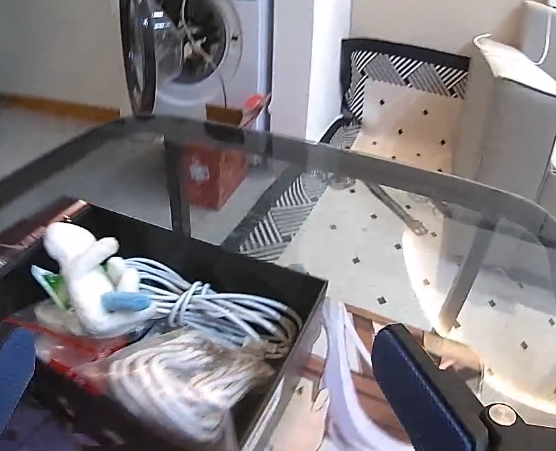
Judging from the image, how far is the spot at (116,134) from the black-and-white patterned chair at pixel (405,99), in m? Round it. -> 1.36
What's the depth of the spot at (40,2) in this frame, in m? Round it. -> 1.47
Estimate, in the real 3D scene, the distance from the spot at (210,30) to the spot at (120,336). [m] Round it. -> 1.21
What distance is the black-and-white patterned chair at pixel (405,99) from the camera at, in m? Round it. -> 1.62
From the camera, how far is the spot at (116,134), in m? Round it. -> 0.58
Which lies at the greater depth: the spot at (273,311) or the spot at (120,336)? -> spot at (273,311)
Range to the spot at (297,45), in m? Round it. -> 1.17
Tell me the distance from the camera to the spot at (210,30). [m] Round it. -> 1.20
